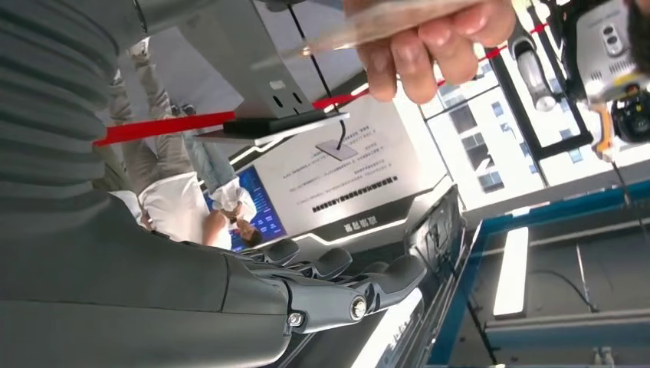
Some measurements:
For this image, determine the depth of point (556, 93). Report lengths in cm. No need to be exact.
157 cm
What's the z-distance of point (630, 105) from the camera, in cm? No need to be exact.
144 cm
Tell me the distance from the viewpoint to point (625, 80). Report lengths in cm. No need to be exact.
134 cm
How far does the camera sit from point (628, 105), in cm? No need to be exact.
144 cm
